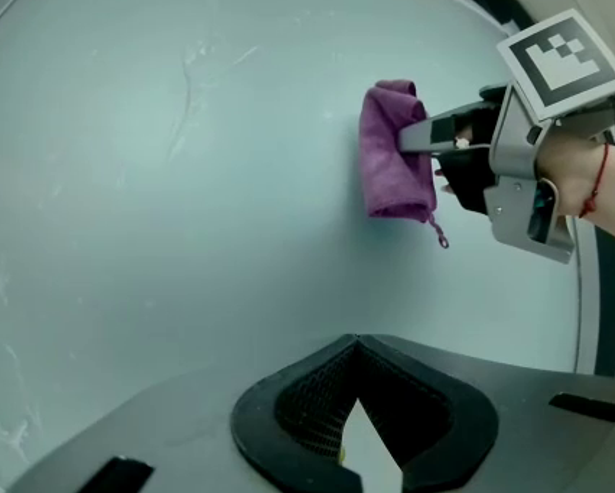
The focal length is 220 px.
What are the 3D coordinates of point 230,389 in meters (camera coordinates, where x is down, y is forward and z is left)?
(0.128, 0.180, 0.073)

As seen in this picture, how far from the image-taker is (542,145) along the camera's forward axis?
65 mm

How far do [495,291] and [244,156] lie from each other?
36.1 centimetres

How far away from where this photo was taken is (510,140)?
8.0 cm

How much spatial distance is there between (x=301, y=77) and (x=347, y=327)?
10.86 inches

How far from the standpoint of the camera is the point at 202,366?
0.179 m

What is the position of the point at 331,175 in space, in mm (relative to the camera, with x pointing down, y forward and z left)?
(-71, 209, -23)

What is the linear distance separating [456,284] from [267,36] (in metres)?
0.393

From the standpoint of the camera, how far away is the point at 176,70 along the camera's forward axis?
18.9 cm

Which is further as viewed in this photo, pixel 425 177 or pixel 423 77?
pixel 423 77

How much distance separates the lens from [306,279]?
0.199 m

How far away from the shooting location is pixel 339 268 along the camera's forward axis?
20.4cm

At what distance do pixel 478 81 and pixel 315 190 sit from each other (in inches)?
16.61

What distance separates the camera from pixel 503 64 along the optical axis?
1.021 ft

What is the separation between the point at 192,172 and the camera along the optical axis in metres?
0.188

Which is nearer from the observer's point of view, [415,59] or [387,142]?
[387,142]

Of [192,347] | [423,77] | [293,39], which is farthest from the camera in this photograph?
[423,77]

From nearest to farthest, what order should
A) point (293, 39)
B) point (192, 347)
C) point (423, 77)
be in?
1. point (192, 347)
2. point (293, 39)
3. point (423, 77)

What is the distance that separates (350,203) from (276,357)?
0.529 ft

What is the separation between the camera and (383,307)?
0.209 m

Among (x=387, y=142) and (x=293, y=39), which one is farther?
(x=293, y=39)

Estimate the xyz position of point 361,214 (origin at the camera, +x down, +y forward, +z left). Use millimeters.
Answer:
(-32, 212, -54)

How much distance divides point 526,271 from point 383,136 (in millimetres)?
337
